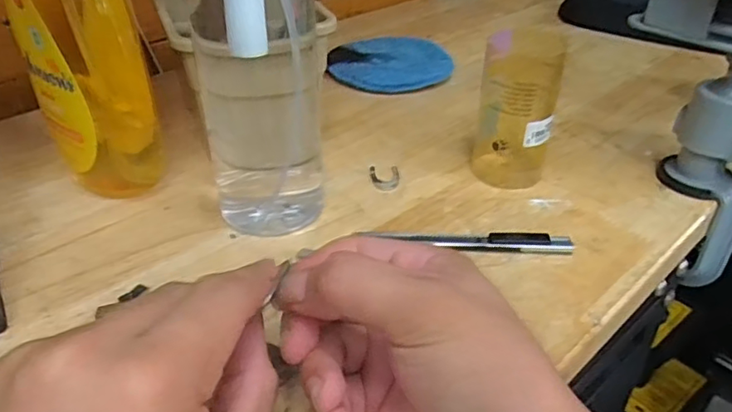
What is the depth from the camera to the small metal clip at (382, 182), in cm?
41.8
